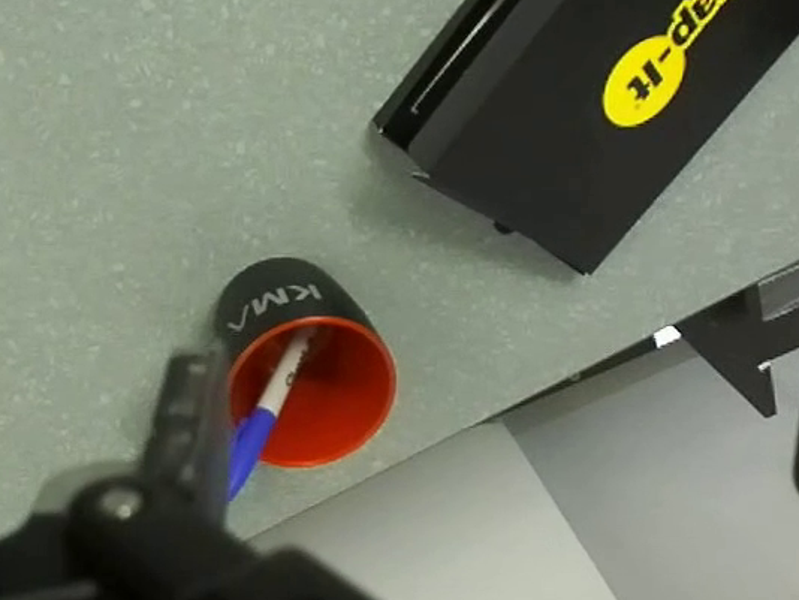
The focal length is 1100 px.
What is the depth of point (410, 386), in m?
0.67
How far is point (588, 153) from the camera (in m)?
0.58
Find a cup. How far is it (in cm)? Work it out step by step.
Position in the image: (283, 297)
Endpoints: (237, 275), (353, 449)
Apparent span = sqrt((353 - 237)^2 + (449 - 275)^2) = 209 px
Real span: about 11.0 cm
Distance from the camera = focal length * real span / apparent span = 1100 * 11.0 / 209 = 57.9 cm
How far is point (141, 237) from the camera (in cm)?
58.6
